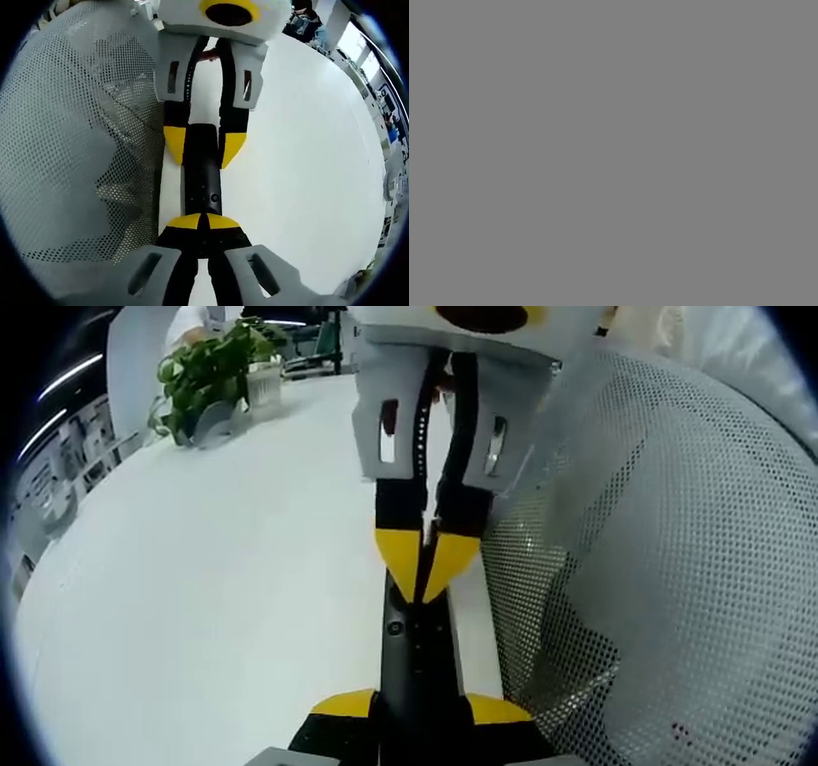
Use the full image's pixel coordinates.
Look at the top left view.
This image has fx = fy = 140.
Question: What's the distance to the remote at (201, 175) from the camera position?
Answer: roughly 13.4 centimeters

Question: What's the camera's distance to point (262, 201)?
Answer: roughly 14.0 centimeters

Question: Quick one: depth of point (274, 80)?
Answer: roughly 21.3 centimeters

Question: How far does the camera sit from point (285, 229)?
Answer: roughly 12.8 centimeters

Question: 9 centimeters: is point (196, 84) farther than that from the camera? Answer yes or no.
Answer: yes

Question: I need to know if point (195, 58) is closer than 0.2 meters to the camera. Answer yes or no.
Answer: yes

